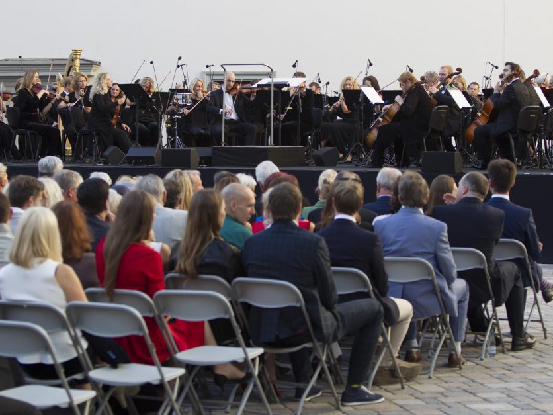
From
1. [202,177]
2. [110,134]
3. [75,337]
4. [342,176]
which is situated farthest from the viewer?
[110,134]

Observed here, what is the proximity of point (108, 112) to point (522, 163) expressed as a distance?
6867mm

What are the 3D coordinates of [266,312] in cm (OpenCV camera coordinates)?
(-5, 51, 875)

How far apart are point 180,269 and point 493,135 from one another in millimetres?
13076

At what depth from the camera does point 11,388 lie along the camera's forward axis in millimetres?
7481

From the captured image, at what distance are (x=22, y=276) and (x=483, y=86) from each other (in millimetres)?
23979

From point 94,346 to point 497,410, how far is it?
91.7 inches

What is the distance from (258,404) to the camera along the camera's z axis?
31.0 ft

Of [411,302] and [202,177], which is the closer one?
[411,302]

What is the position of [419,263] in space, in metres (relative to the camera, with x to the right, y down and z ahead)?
(0.82, 0.32, 10.22)

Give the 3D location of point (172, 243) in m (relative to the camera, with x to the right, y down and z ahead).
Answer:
(-0.63, 0.22, 10.74)

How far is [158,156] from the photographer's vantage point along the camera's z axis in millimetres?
24802

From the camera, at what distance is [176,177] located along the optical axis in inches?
477

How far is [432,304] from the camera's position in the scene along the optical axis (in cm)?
1048

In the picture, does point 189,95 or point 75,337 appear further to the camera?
point 189,95

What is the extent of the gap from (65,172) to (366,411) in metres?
4.00

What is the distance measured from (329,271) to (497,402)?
57.7 inches

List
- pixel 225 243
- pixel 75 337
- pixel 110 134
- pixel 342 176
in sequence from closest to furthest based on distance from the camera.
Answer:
pixel 75 337, pixel 225 243, pixel 342 176, pixel 110 134

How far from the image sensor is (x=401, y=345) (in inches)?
457

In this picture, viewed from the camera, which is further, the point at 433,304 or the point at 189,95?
the point at 189,95

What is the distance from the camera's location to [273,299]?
8.58 meters

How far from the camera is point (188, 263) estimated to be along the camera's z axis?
8888 millimetres

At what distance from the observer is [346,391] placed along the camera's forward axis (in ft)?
31.0
